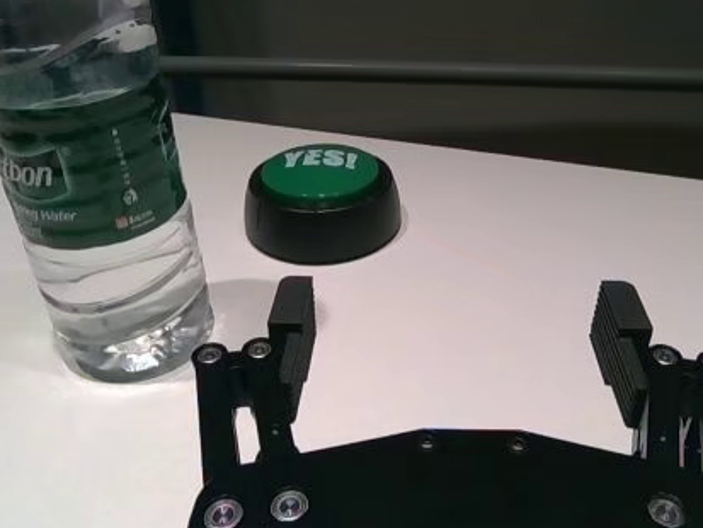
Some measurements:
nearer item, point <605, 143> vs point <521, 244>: point <521, 244>
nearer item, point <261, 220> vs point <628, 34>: point <261, 220>
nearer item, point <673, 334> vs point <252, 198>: point <673, 334>
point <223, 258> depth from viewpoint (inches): 13.4
